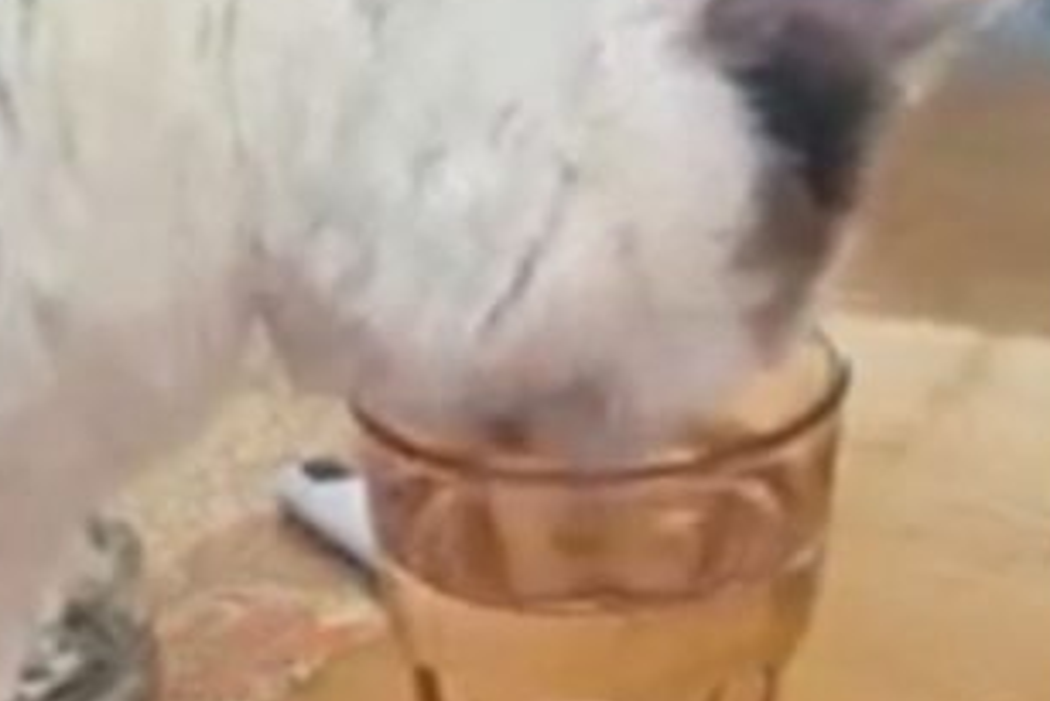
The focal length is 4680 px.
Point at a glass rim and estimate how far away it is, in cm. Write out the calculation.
Location: (631, 470)
Edges: (371, 439), (839, 412)
Size in pixels = √((839 - 371)² + (439 - 412)²) = 469 px
True size ≈ 8.7 cm
Depth = focal length × true size / size in pixels = 4680 × 8.7 / 469 = 86.8 cm
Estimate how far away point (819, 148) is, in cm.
75.1
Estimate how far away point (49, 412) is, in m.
0.76
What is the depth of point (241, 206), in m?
0.75
